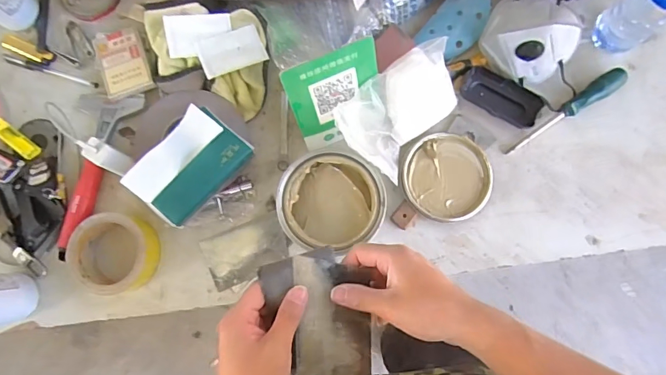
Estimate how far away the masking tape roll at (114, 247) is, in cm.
58.1
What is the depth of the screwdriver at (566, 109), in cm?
61.3
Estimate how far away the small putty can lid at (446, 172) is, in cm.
60.5
